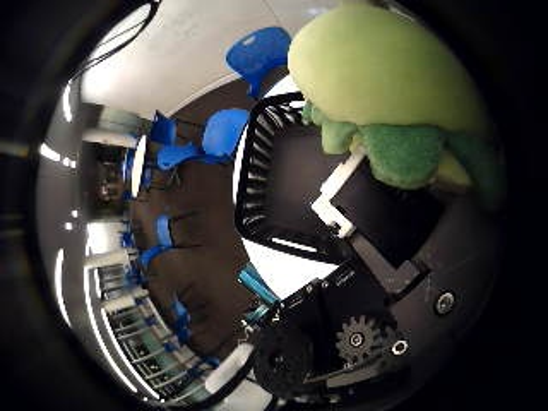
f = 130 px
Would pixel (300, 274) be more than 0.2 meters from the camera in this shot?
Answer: yes
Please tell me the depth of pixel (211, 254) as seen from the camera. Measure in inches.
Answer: About 67.2 inches from the camera.
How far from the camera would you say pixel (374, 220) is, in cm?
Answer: About 28.2 centimeters from the camera.
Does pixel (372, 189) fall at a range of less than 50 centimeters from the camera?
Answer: yes
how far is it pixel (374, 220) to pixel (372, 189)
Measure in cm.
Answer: Just about 8.1 centimeters.
